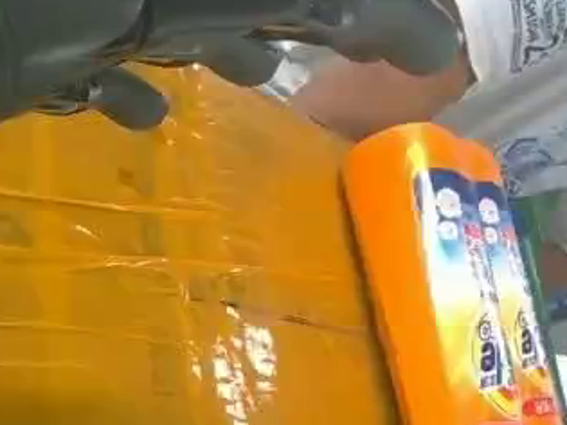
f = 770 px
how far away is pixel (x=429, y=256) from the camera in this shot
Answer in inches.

The depth is 18.2in.

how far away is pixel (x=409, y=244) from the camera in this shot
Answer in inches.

The depth is 18.4in.

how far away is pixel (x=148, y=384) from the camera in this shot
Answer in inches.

The depth is 12.1in.

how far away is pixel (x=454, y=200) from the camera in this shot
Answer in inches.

The depth is 19.2in.

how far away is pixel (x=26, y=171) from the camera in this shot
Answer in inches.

The depth is 11.7in.

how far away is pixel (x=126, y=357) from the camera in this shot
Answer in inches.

The depth is 11.9in.

